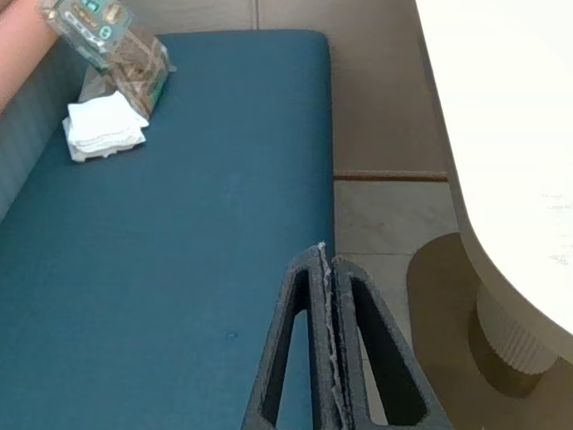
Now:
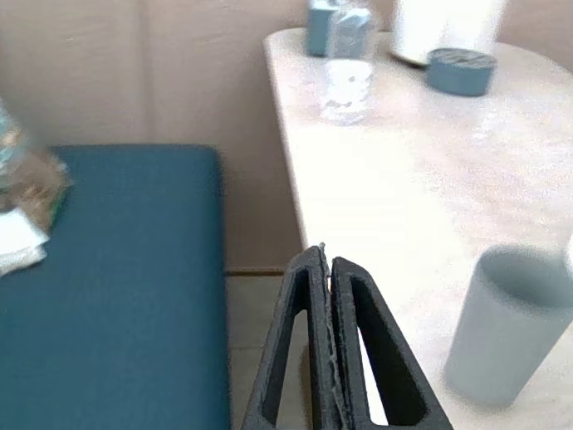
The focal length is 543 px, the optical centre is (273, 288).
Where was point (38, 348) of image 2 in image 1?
[139, 228]
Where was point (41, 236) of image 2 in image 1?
[142, 121]
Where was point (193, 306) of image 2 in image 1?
[297, 192]
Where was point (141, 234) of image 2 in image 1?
[244, 119]
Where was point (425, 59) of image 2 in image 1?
out of view
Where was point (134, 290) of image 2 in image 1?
[236, 175]
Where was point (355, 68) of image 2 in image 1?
out of view
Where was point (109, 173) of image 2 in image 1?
[211, 59]
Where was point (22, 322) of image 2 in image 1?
[124, 203]
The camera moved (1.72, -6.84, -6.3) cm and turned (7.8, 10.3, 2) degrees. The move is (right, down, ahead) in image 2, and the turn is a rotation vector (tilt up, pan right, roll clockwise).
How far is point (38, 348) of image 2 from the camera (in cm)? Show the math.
Same point in image 1: (139, 228)
Lens distortion: small
With the camera's turn undone = (139, 228) rotated by (-7.8, -10.3, -2) degrees = (29, 308)
Shift in y = 308 - 348 = -40 px
Pixels from centre = 308 - 288 = 20 px
Depth = (focal length * move down - pixels from centre * move ahead) / shift = (543 * (-6.84) - 20 * (-6.3)) / (-40) = (-3714.12 - (-126)) / (-40) = -3588.12 / (-40) = 89.7 cm
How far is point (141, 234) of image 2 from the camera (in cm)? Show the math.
Same point in image 1: (244, 119)
Lens distortion: small
With the camera's turn undone = (244, 119) rotated by (-7.8, -10.3, -2) degrees = (142, 197)
Shift in y = 197 - 234 = -37 px
Pixels from centre = 197 - 288 = -91 px
Depth = (focal length * move down - pixels from centre * move ahead) / shift = (543 * (-6.84) - (-91) * (-6.3)) / (-37) = (-3714.12 - 573.3) / (-37) = -4287.42 / (-37) = 115.9 cm
